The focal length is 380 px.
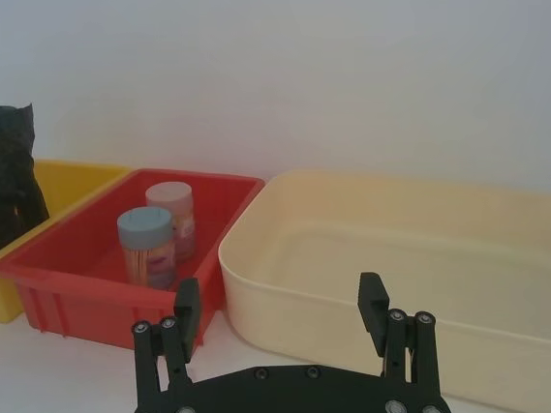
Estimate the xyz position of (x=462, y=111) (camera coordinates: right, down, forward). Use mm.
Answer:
(218, -111, 447)

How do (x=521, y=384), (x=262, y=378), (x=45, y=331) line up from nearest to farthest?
(x=262, y=378) → (x=521, y=384) → (x=45, y=331)

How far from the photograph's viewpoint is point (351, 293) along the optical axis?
409 mm

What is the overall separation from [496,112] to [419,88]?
89mm

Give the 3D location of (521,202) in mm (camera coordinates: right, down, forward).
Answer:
(284, -5, 446)

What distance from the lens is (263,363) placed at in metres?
0.330

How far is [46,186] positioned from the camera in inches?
21.03

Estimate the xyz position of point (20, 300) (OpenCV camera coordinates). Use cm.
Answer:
(-24.1, 8.9, 35.0)

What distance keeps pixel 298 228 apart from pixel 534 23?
1.103ft

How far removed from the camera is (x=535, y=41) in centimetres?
39.3

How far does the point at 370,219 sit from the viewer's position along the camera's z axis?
1.647 feet

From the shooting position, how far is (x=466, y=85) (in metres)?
0.433

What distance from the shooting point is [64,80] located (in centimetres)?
58.4

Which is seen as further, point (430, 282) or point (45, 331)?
point (430, 282)

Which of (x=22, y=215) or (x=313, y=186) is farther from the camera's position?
(x=313, y=186)

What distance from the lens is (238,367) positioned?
0.325m

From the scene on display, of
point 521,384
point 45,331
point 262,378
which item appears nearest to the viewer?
point 262,378

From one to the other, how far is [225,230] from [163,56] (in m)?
0.301

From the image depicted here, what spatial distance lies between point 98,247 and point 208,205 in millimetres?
148

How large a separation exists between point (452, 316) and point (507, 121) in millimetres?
232

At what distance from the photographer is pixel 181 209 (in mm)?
412

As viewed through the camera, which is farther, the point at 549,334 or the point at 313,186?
the point at 313,186

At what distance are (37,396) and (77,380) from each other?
0.098ft
